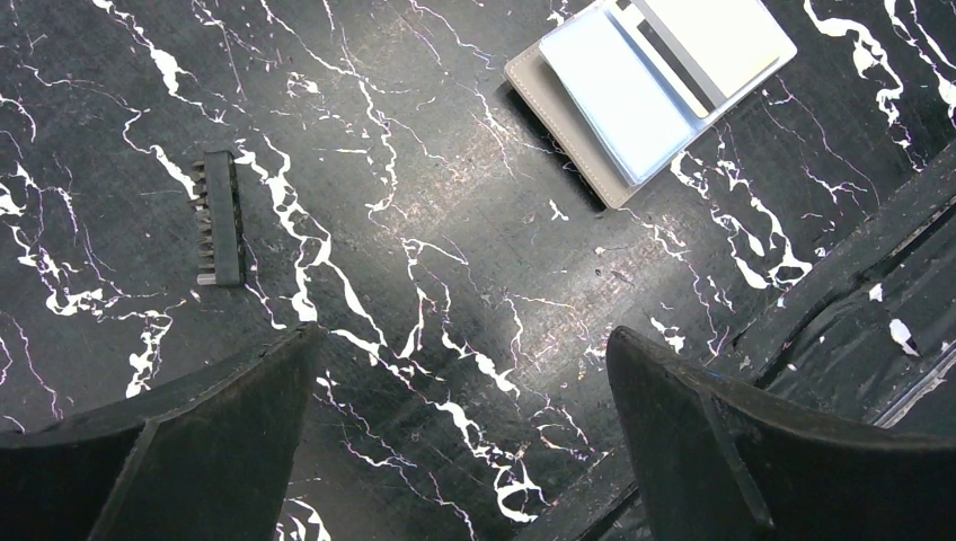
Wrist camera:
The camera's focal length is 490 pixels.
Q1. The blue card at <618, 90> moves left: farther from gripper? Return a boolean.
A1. false

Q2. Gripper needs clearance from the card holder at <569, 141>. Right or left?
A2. left

